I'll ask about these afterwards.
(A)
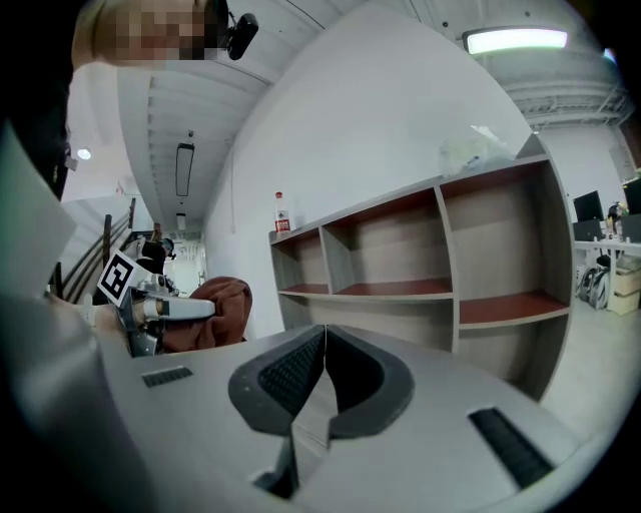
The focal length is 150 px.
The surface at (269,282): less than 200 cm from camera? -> yes
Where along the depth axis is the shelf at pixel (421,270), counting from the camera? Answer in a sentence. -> Seen from the camera, the shelf at pixel (421,270) lies at a depth of 38.1 cm.
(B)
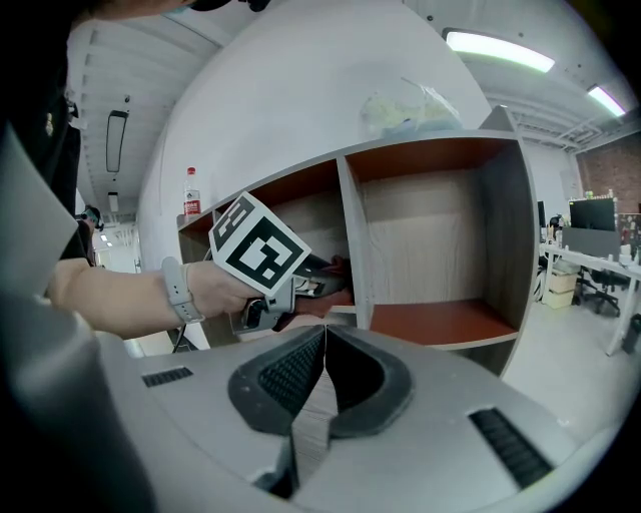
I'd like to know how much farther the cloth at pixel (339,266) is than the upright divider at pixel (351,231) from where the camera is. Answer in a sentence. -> The depth of the cloth at pixel (339,266) exceeds that of the upright divider at pixel (351,231) by 6.8 cm.
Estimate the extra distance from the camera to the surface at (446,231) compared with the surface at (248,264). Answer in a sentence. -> The depth offset of the surface at (446,231) relative to the surface at (248,264) is 11.9 cm.
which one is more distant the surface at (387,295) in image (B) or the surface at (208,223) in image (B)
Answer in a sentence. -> Looking at the surface at (387,295) in image (B) and the surface at (208,223) in image (B), the one further back is the surface at (208,223) in image (B).
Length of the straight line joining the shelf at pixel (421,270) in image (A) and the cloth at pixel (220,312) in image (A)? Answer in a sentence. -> Taking depth into account, the shelf at pixel (421,270) in image (A) and the cloth at pixel (220,312) in image (A) are 46.6 cm apart.
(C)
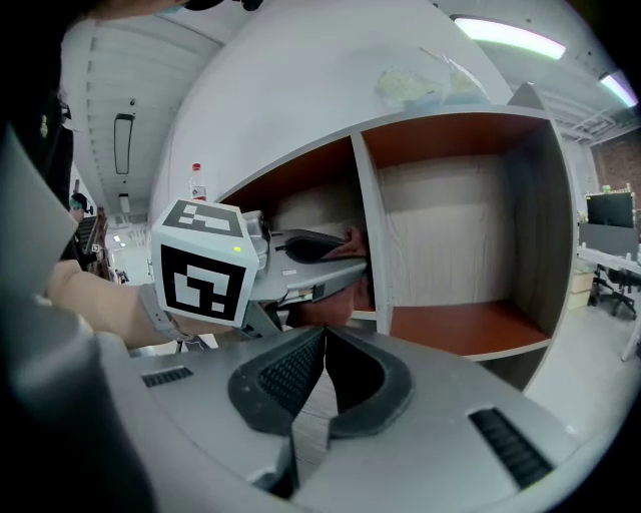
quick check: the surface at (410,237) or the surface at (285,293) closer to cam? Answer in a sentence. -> Comparing the surface at (410,237) and the surface at (285,293), the smaller distance from the camera belongs to the surface at (285,293).
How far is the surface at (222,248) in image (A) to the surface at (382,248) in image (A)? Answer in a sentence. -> The distance of the surface at (222,248) in image (A) from the surface at (382,248) in image (A) is about 207.3 cm.
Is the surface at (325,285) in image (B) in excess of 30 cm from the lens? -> no
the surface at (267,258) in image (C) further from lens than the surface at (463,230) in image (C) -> no
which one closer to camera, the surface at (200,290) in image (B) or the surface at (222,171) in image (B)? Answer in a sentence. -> Between the surface at (200,290) in image (B) and the surface at (222,171) in image (B), the lens is nearest to the surface at (200,290) in image (B).
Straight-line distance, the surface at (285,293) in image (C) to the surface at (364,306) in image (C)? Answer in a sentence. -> Measured in 3D, the distance from the surface at (285,293) in image (C) to the surface at (364,306) in image (C) is 11.0 cm.
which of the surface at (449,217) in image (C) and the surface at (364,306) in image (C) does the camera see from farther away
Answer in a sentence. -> Of the surface at (449,217) in image (C) and the surface at (364,306) in image (C), the one with the larger depth is the surface at (449,217) in image (C).
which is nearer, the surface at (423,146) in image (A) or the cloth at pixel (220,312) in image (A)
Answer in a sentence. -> Between the surface at (423,146) in image (A) and the cloth at pixel (220,312) in image (A), the one that comes first in depth is the cloth at pixel (220,312) in image (A).
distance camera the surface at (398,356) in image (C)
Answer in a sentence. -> From the lens, the surface at (398,356) in image (C) is about 6.1 cm away.
